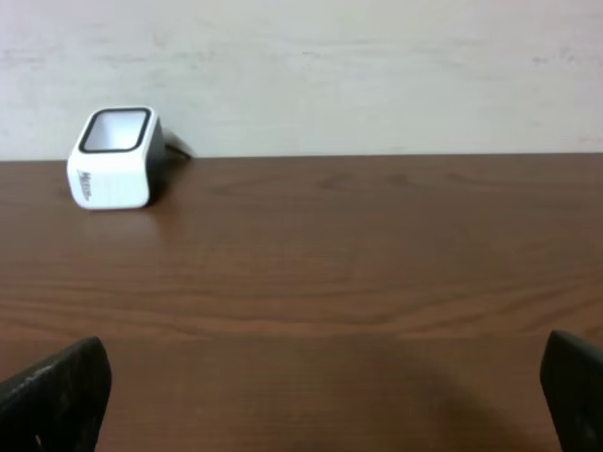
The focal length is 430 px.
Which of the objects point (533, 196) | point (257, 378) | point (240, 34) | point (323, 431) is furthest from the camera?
point (240, 34)

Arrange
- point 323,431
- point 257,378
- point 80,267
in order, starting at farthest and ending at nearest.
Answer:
point 80,267, point 257,378, point 323,431

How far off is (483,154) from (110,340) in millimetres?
508

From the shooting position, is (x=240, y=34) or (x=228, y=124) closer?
(x=240, y=34)

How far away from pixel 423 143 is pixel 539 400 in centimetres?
39.5

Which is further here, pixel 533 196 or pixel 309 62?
pixel 309 62

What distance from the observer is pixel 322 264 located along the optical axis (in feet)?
1.27

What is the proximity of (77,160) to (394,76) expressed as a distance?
387 millimetres

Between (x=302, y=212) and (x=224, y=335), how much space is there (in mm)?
187

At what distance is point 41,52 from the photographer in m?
0.55

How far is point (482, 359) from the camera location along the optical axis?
0.936ft

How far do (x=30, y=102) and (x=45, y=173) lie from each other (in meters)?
0.10

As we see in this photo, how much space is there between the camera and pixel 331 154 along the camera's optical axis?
60.0 cm

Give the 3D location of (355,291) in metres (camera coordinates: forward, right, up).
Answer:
(0.352, 0.045, -0.055)

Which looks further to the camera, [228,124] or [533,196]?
[228,124]

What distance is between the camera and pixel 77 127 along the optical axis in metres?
0.60

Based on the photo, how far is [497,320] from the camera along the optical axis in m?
0.32

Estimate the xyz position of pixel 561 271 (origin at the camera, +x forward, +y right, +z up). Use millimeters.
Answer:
(360, 228, -40)

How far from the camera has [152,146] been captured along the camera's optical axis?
19.63 inches

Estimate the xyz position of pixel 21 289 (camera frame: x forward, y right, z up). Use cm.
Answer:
(38.3, -24.7, -5.6)

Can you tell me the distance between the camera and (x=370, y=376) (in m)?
0.28

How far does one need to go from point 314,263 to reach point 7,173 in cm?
48.3

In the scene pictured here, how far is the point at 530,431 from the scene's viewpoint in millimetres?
240
